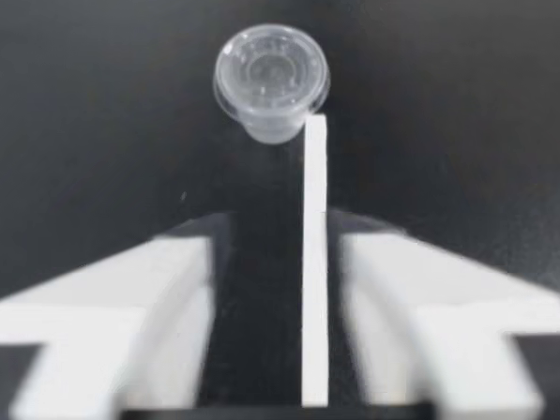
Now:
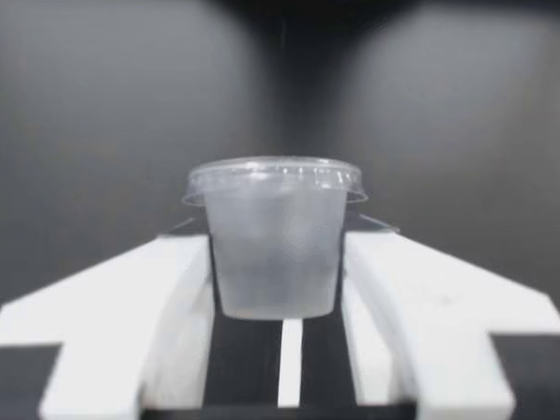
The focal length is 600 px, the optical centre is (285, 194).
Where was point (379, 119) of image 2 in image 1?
out of view
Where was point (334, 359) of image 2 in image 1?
[359, 160]
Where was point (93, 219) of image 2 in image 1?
[93, 22]
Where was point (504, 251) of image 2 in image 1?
[545, 36]
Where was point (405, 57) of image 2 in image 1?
out of view
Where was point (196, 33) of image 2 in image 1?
out of view
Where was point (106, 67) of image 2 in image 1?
out of view
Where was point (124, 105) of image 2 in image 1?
out of view
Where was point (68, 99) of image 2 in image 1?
out of view
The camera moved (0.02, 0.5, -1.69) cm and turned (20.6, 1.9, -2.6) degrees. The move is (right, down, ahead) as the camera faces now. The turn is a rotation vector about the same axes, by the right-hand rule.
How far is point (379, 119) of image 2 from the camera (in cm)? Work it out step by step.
Match in image 1: out of view, so can't triangulate
Depth by eye ~ 36.3 cm
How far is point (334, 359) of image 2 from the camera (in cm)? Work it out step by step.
Match in image 1: (359, 160)
Lens distortion: small
Without the rotation = (359, 160) rotated by (-20.6, -1.9, 2.6) degrees = (338, 384)
Parallax in y = 384 - 359 = 25 px
Pixels from centre = 384 - 194 = 190 px
Depth = (focal length * move down - pixels from centre * move ahead) / parallax = (600 * 0.5 - 190 * (-1.69)) / 25 = (300 - (-321.1)) / 25 = 621.1 / 25 = 24.8 cm
